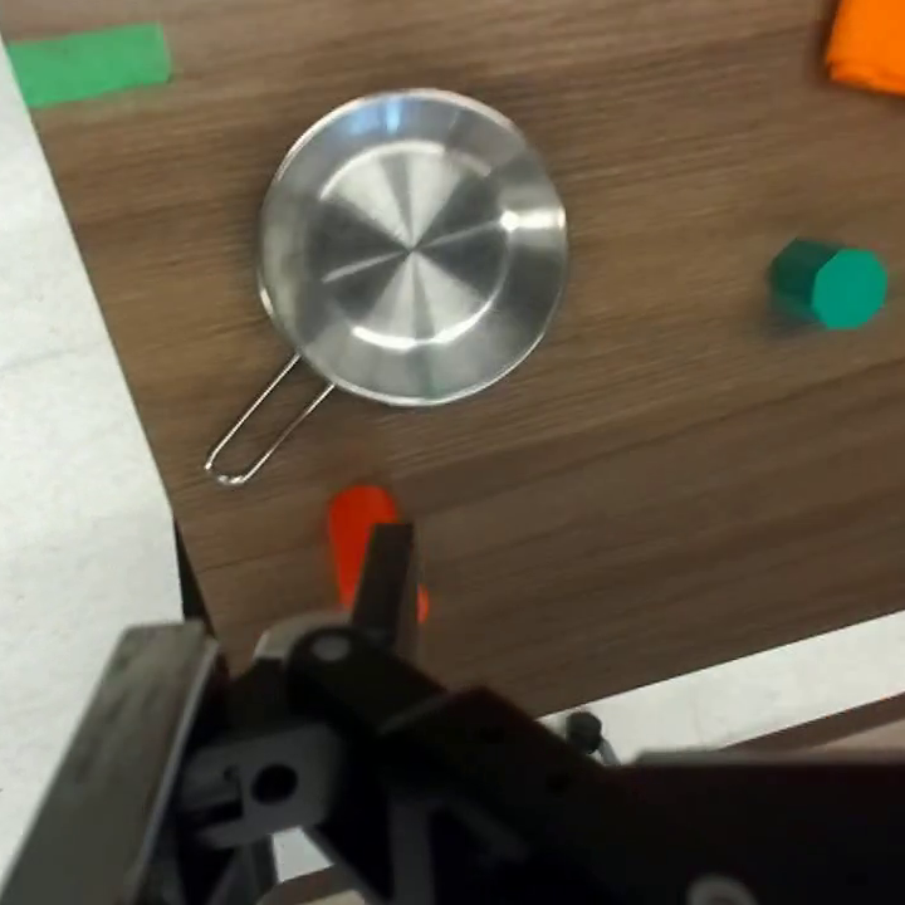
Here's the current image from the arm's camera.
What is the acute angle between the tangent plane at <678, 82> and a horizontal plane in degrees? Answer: 0°
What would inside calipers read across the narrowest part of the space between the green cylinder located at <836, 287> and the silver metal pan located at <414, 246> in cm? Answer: 10.9 centimetres
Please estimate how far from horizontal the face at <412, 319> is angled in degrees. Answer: 2°
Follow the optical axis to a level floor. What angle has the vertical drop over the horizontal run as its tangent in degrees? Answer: 68°
